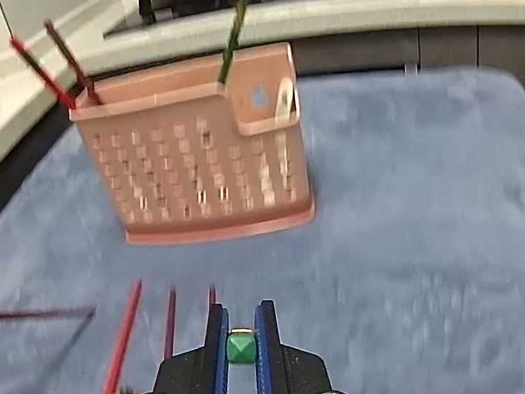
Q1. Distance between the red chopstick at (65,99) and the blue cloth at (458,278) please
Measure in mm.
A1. Best guess: 350 mm.

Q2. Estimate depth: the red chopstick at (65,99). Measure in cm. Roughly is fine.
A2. 35 cm.

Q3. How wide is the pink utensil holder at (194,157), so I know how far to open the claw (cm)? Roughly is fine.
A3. 18 cm wide.

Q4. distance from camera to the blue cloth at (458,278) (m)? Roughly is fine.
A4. Around 0.32 m.

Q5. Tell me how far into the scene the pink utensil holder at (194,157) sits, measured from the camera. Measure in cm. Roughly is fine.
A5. It's roughly 36 cm from the lens.

